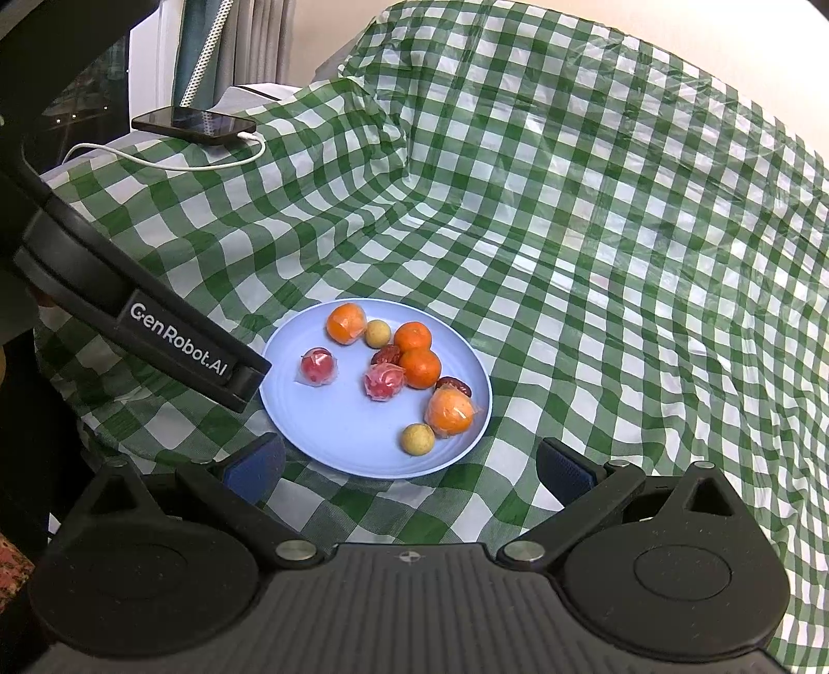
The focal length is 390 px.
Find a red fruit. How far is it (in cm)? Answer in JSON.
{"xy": [384, 380], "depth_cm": 31.7}
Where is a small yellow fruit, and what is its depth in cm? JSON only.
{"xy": [418, 438], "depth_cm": 28.8}
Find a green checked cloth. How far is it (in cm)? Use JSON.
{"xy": [531, 176], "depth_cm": 59.3}
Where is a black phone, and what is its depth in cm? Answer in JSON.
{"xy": [194, 125], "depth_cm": 32.7}
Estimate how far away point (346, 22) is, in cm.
74.3
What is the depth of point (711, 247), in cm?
50.8
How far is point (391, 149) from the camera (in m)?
0.583
